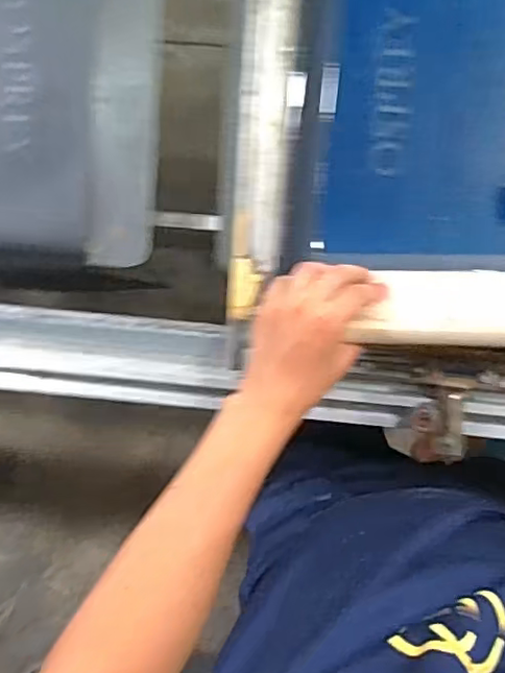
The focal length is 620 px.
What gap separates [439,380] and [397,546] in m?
0.239

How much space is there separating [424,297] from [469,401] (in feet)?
0.359

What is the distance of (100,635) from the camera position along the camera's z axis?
1.252 ft

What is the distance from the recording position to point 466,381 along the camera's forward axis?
21.87 inches

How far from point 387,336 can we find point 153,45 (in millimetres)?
373

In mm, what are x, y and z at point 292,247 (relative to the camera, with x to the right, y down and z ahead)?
(46, -85, 616)

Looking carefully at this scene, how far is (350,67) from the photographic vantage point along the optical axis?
1.961 ft

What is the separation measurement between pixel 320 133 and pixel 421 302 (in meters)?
0.199

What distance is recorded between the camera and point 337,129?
60.9cm

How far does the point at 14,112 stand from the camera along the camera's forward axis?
27.90 inches

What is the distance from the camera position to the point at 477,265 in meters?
0.583

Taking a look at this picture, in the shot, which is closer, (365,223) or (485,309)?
(485,309)

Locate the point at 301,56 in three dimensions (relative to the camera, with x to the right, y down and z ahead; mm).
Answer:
(52, -259, 598)

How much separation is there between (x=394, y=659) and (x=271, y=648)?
91 mm

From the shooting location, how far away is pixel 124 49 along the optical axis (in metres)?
0.647

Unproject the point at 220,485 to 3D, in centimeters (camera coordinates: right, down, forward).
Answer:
(-1.8, 10.9, 46.0)

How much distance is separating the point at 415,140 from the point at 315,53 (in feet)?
0.399

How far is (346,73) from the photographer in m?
0.599

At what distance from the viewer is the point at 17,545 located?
1.640 m
